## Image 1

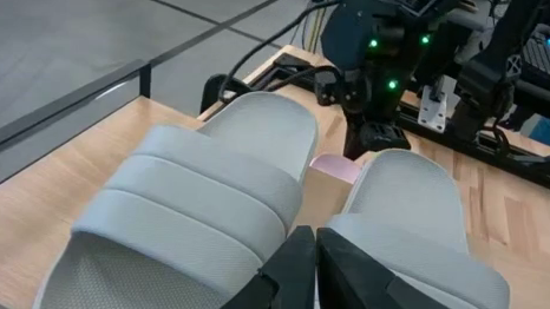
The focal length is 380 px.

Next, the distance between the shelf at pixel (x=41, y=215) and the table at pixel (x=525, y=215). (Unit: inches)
25.8 in

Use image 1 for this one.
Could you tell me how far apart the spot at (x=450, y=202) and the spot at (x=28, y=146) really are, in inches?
11.7 in

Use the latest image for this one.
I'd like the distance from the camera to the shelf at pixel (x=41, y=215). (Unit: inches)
9.1 in

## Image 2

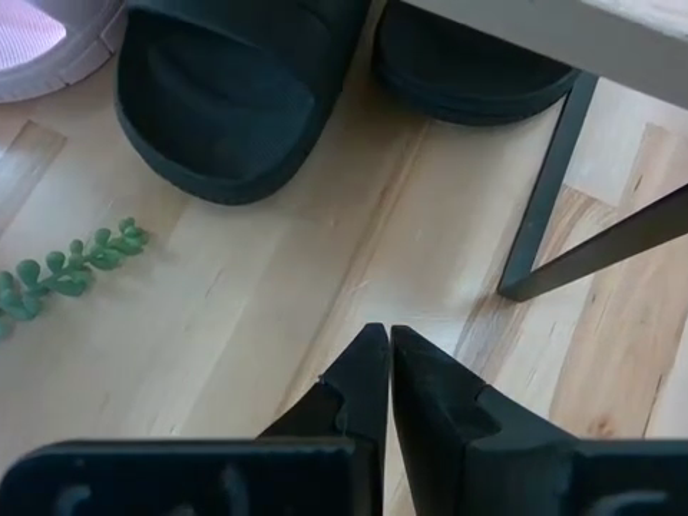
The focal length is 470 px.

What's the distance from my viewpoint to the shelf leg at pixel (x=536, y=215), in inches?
8.5 in

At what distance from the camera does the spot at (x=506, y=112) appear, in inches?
8.2 in

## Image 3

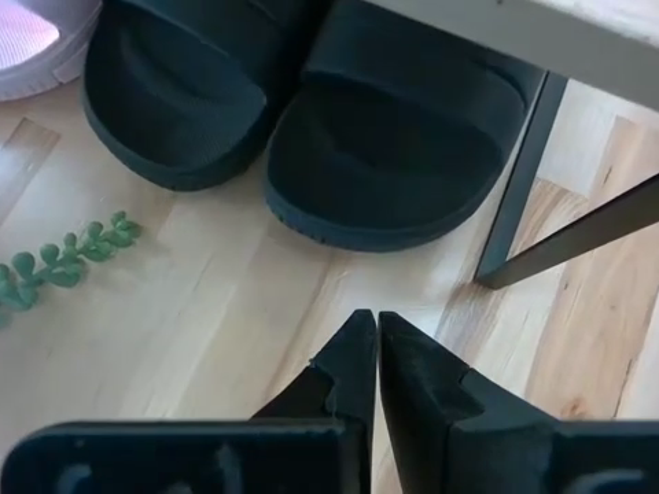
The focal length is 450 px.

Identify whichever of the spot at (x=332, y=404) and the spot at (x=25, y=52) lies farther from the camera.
the spot at (x=25, y=52)

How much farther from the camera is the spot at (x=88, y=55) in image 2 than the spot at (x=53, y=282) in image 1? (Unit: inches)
1.6 in

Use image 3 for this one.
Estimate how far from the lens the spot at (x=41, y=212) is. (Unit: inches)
8.0 in

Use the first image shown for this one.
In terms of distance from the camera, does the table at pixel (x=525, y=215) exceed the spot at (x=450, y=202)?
yes

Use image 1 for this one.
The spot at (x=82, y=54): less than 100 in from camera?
yes

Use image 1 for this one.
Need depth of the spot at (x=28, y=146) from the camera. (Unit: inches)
10.3 in

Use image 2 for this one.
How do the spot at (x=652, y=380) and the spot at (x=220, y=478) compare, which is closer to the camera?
the spot at (x=220, y=478)

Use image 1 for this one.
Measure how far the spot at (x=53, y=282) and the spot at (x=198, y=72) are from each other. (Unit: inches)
77.6 in

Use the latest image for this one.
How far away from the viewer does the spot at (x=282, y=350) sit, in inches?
7.5 in

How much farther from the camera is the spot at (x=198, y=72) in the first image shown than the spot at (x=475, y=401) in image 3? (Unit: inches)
78.7 in

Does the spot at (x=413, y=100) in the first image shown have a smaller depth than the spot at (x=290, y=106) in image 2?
no

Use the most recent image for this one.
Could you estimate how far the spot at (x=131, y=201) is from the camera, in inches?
8.1 in

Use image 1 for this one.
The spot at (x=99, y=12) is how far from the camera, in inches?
96.0 in

